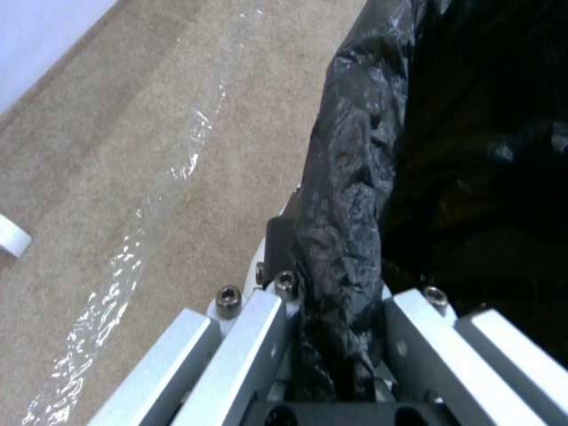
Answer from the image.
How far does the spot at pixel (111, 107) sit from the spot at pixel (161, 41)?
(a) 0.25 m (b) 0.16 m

(b)

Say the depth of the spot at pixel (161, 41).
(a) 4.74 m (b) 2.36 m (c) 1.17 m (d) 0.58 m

(d)

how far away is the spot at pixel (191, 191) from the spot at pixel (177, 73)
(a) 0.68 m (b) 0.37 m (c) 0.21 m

(c)

